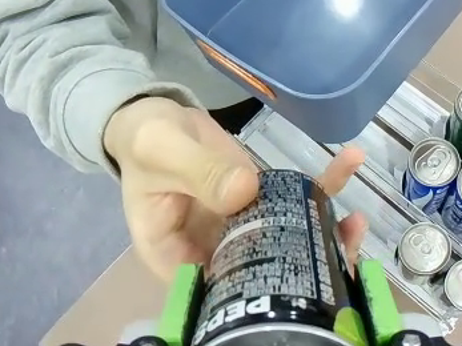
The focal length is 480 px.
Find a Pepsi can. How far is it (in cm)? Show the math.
Pixel: (434, 160)
Opposite edges: (409, 163), (451, 185)
Size in the image = √((451 − 409)² + (185 − 163)²) = 47 px
Real size ≈ 4.7 cm
Distance = focal length × real size / size in the image = 480 × 4.7 / 47 = 48.0 cm
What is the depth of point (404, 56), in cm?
36.0
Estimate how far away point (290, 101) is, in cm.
33.2
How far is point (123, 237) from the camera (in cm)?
159.5
